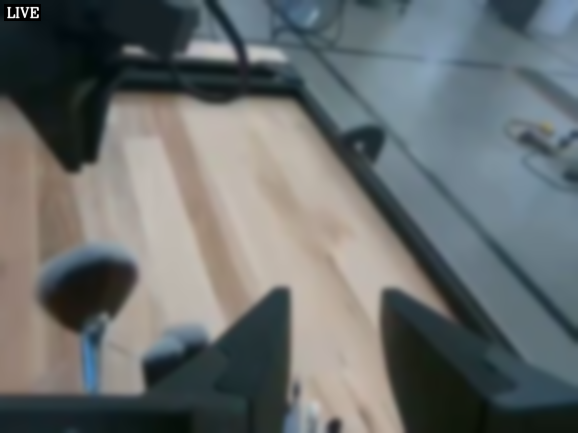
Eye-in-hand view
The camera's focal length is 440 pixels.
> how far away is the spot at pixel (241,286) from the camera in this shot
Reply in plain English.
Approximately 16 in.
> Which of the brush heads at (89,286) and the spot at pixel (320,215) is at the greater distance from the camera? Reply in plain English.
The spot at pixel (320,215) is further.
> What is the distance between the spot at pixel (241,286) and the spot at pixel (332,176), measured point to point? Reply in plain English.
Straight line: 9 in.
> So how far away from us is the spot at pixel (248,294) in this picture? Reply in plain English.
About 15 in.
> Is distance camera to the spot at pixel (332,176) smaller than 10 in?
no
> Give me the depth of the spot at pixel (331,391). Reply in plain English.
Maybe 13 in.
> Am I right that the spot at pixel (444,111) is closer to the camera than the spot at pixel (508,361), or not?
no
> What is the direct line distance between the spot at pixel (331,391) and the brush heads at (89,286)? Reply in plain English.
Around 8 in, point to point.
